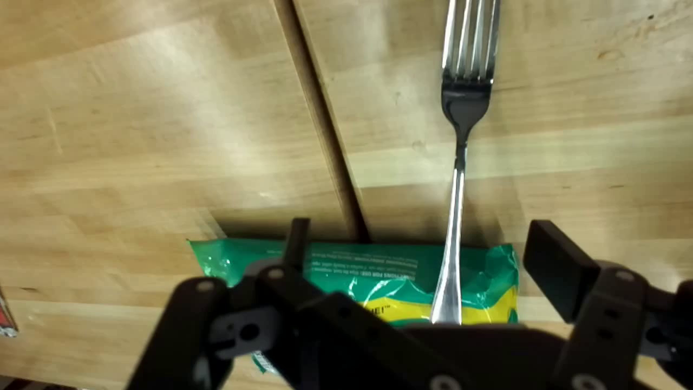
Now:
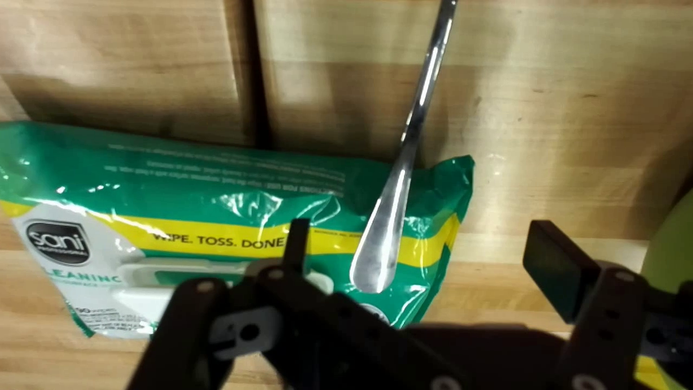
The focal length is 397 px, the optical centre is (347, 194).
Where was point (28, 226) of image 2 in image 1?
hidden
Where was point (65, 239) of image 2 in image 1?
hidden
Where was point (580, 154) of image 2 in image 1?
[627, 230]
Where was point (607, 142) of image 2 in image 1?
[650, 219]
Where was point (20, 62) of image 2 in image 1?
[218, 203]
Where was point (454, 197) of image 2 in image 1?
[502, 276]
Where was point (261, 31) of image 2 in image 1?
[350, 171]
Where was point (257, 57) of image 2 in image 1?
[351, 186]
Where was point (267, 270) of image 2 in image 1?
on the gripper
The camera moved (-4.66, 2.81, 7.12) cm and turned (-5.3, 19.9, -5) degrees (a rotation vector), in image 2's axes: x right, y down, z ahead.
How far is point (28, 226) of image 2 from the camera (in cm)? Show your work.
Same point in image 1: hidden, so can't triangulate
Depth by eye ≈ 19.1 cm
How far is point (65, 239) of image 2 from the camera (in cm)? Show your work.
Same point in image 1: hidden, so can't triangulate
Depth by eye ≈ 19.5 cm
